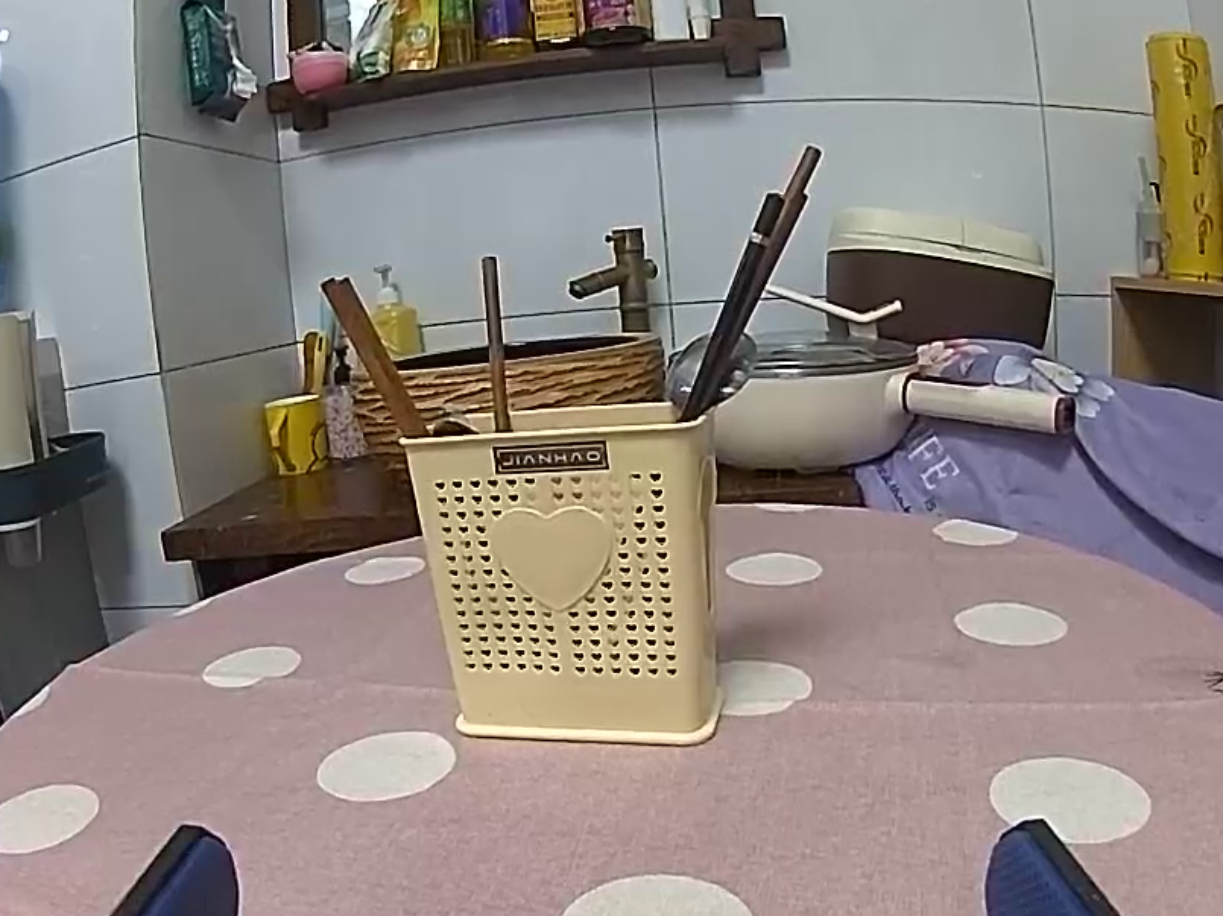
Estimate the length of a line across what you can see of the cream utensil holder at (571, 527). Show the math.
Actual span ≈ 13.4 cm
Edges: (434, 587), (710, 570)
Span in pixels = sqrt((710 - 434)^2 + (587 - 570)^2) = 277 px
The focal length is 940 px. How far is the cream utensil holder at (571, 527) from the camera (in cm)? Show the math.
Depth = focal length * actual span / span in pixels = 940 * 13.4 / 277 = 45.5 cm
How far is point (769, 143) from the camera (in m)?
1.261
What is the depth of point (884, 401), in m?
0.924
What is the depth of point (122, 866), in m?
0.362
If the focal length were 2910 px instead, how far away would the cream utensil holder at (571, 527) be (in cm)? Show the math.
Depth = focal length * actual span / span in pixels = 2910 * 13.4 / 277 = 140.8 cm
